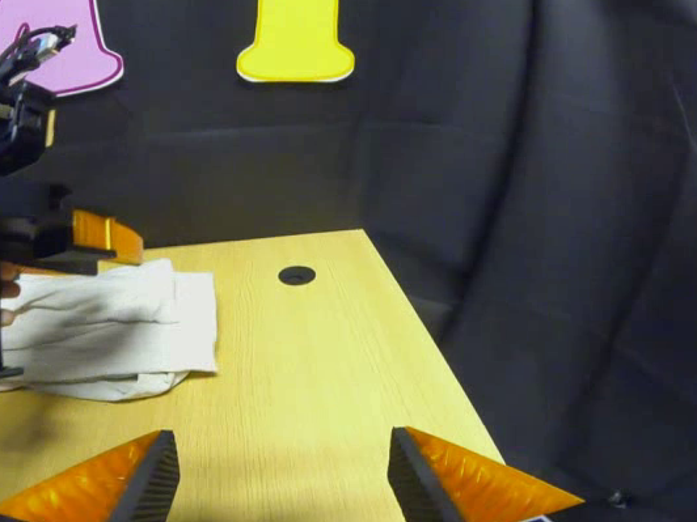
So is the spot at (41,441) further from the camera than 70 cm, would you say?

Nope

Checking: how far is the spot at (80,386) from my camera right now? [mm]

380 mm

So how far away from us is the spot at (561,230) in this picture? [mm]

632 mm

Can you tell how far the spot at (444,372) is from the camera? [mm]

464 mm

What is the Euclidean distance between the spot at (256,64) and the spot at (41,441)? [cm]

58.7 cm

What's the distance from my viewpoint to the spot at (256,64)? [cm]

50.3 cm

